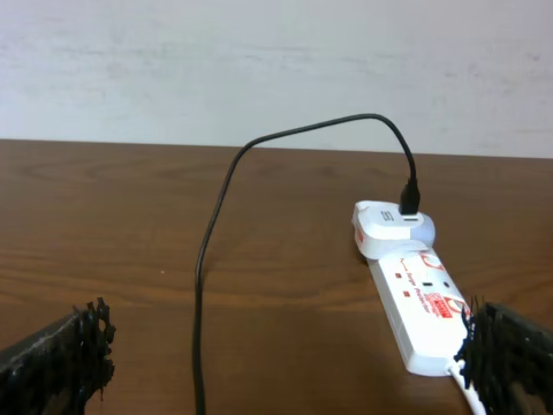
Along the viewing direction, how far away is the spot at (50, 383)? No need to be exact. The camera is 7 centimetres from the spot at (50, 383).
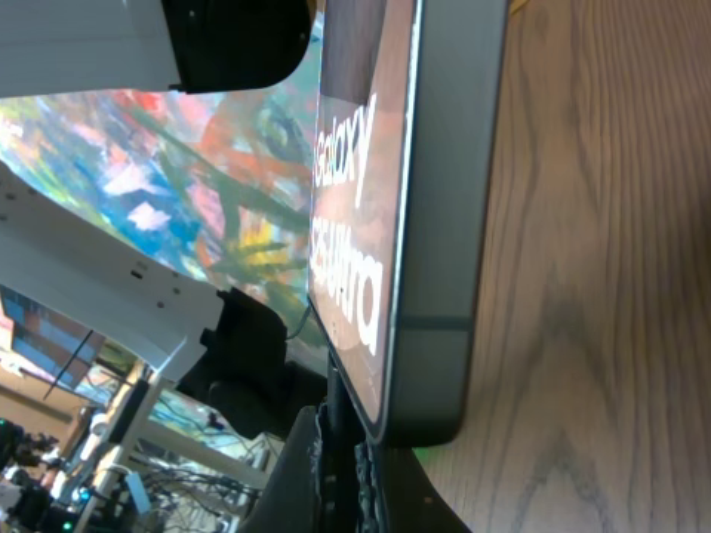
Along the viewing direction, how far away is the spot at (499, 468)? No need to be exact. The camera is 29 centimetres from the spot at (499, 468).
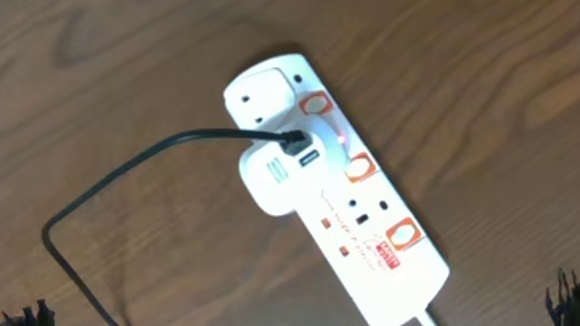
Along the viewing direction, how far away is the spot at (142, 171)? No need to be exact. The camera is 42 centimetres from the spot at (142, 171).
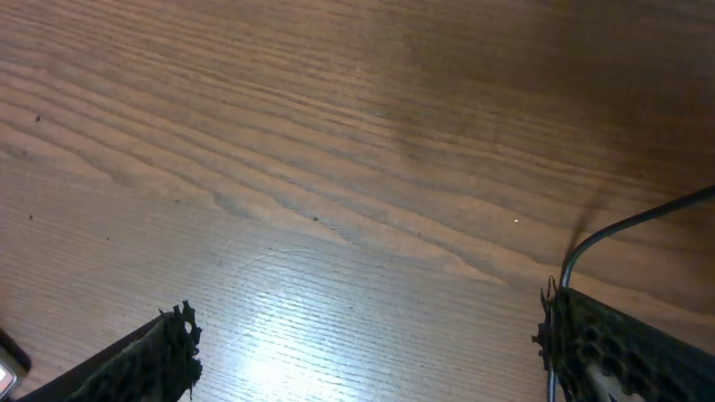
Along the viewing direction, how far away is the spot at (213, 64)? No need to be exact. The camera is 26 centimetres from the spot at (213, 64).
